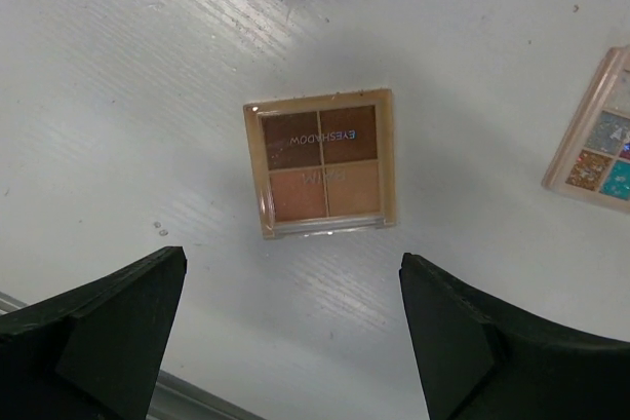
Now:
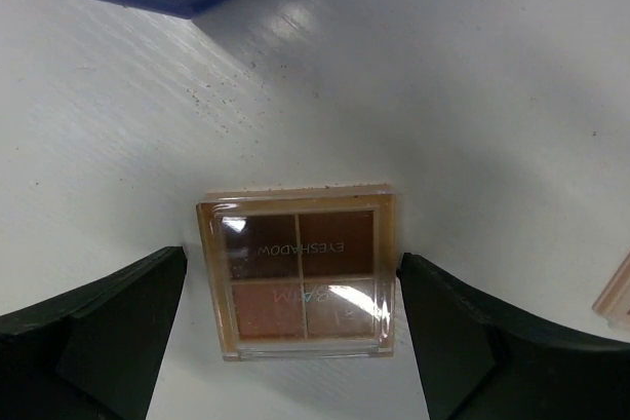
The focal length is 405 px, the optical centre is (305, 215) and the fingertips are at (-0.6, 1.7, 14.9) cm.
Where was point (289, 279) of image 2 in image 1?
[313, 166]
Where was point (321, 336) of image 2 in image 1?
[339, 213]
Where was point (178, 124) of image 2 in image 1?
[224, 47]
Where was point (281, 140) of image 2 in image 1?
[303, 57]
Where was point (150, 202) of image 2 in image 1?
[205, 111]
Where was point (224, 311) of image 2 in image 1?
[264, 195]
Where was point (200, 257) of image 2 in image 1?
[246, 151]
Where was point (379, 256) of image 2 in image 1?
[381, 142]
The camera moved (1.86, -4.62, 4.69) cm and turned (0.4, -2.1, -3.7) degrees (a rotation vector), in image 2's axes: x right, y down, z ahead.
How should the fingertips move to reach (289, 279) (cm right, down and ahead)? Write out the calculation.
Same point in image 1: (313, 166)
Lens distortion: small
Without the rotation = (313, 166) rotated by (-0.4, 2.1, 3.7) degrees = (331, 170)
Shift in y = 170 - 279 = -109 px
Pixels from centre = 170 - 215 = -45 px
Depth = (focal length × move down - pixels from centre × move ahead) / shift = (405 × (-4.62) - (-45) × 4.69) / (-109) = (-1871.1 - (-211.05)) / (-109) = -1660.05 / (-109) = 15.2 cm
Right of the camera = (x - centre x) × depth / focal length = (289 - 305) × 15.2 / 405 = -0.6 cm
Down from the camera = (y - centre y) × depth / focal length = (279 - 215) × 15.2 / 405 = 2.4 cm
From the fingertips = (right, down, depth) - fingertips = (-0.6, 2.4, 15.2) - (-0.6, 1.7, 14.9) = (0.0, 0.7, 0.3) cm
Would the fingertips close on that exact spot? yes
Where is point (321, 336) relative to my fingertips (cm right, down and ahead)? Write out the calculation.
Same point in image 1: (339, 213)
Lens distortion: small
Without the rotation = (339, 213) rotated by (-0.4, 2.1, 3.7) degrees = (354, 219)
Shift in y = 219 - 336 = -117 px
Pixels from centre = 219 - 215 = 4 px
Depth = (focal length × move down - pixels from centre × move ahead) / shift = (405 × (-4.62) - 4 × 4.69) / (-117) = (-1871.1 - 18.76) / (-117) = -1889.86 / (-117) = 16.2 cm
Right of the camera = (x - centre x) × depth / focal length = (321 - 305) × 16.2 / 405 = 0.6 cm
Down from the camera = (y - centre y) × depth / focal length = (336 - 215) × 16.2 / 405 = 4.8 cm
From the fingertips = (right, down, depth) - fingertips = (0.6, 4.8, 16.2) - (-0.6, 1.7, 14.9) = (1.2, 3.1, 1.3) cm
Would the fingertips close on that exact spot? no
